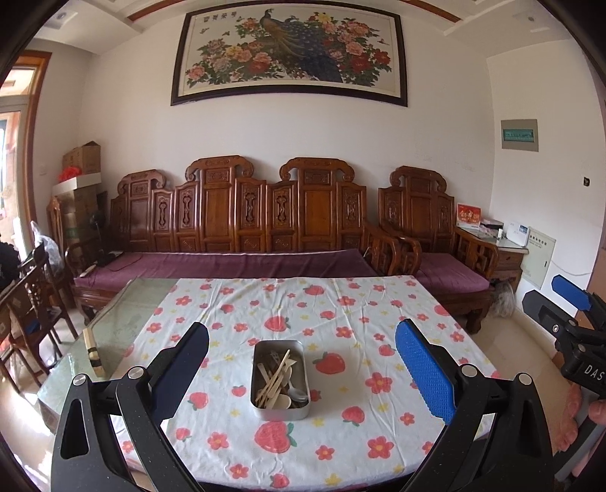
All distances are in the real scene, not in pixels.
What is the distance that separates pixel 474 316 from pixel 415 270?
696 millimetres

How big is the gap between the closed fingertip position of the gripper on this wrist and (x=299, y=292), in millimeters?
776

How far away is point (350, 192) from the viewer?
1.578 m

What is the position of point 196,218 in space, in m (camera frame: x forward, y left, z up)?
(1.555, 0.776, 0.282)

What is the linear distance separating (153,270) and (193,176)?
0.729 metres

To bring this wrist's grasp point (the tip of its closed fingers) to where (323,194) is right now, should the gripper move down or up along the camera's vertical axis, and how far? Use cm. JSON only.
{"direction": "up", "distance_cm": 47.2}

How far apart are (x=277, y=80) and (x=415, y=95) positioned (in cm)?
108.0

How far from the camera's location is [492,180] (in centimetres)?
159.5

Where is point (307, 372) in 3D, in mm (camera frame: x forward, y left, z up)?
(533, -13, -289)

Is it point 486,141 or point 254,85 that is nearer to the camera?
point 254,85

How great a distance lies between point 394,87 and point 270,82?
933mm

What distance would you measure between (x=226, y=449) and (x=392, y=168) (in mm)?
1839

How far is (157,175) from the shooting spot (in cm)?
147.0

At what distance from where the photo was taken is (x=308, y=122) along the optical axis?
1456mm

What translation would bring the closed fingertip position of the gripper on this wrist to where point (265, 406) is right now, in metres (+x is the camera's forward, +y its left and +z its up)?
(0.293, 0.079, -0.286)

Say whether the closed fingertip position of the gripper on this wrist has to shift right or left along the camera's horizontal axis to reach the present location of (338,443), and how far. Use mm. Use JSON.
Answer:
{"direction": "right", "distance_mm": 71}

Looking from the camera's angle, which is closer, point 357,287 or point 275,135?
point 357,287

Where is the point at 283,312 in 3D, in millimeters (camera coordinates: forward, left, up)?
(776, 65, -188)

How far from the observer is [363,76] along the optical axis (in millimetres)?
1300

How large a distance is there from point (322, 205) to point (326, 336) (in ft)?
3.616

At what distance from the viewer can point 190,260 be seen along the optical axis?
55.87 inches

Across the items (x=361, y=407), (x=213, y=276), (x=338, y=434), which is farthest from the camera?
(x=213, y=276)

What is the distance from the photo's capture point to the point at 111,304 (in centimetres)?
71.4

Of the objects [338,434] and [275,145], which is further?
[275,145]

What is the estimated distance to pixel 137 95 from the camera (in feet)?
4.014

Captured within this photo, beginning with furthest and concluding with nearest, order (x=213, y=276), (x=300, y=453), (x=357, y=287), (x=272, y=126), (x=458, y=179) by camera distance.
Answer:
(x=458, y=179), (x=272, y=126), (x=213, y=276), (x=357, y=287), (x=300, y=453)

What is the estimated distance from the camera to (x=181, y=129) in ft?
4.597
